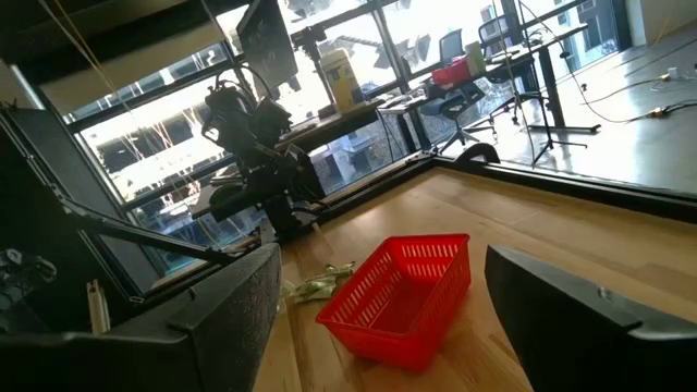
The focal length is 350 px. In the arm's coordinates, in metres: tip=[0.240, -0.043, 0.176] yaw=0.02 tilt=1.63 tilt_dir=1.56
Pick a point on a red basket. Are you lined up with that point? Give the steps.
Red basket: pixel (403, 296)
Spot straight below the gripper: below the picture
Gap right in the picture ≈ -0.030 m
Gap up in the picture ≈ 0.263 m
Picture right, in the arm's axes = (cos(yaw), sin(yaw)) = (cos(0.02), sin(0.02)) = (1.000, 0.020)
Picture up, in the arm's axes = (-sin(yaw), cos(yaw)) = (-0.020, 1.000)
Move = gap right * picture right + gap up * picture up = -0.030 * (1.000, 0.020) + 0.263 * (-0.020, 1.000) = (-0.035, 0.262) m
Target = tip + move = (0.240, -0.043) + (-0.035, 0.262) = (0.205, 0.219) m
Length of the move = sqrt((-0.035)^2 + 0.262^2) = 0.264 m
Lined up (within 0.02 m)? 0.264 >= 0.02, so no
